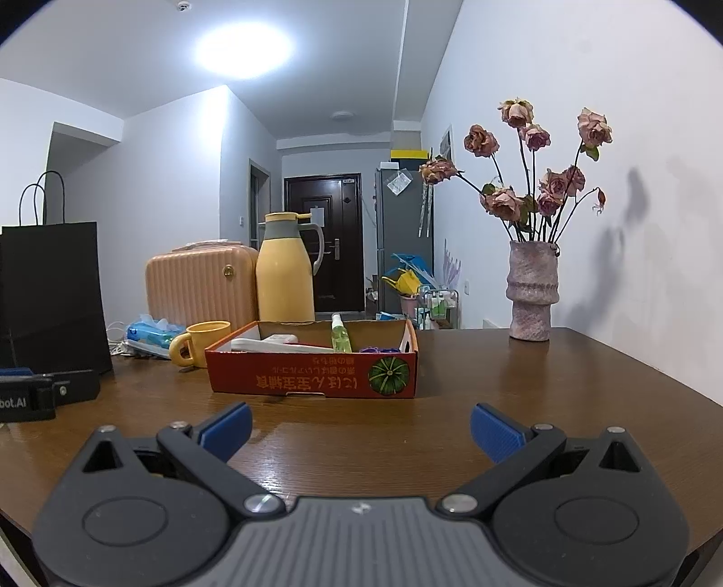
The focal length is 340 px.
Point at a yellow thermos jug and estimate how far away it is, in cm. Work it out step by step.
Pixel: (284, 278)
Opposite edges: (256, 264), (318, 269)
Span in the image = √((318 − 256)² + (269 − 264)²) = 62 px
Actual span ≈ 14.9 cm
Distance from the camera = focal length × actual span ÷ span in the image = 340 × 14.9 ÷ 62 = 81.7 cm
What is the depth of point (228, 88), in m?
2.57
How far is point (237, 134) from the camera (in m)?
2.98
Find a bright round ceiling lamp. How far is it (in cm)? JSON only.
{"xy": [244, 49], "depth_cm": 196.5}
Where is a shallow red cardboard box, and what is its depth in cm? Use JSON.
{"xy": [257, 374], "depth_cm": 48.6}
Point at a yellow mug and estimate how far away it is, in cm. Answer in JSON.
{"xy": [202, 335], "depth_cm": 60.3}
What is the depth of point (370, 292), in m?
4.26
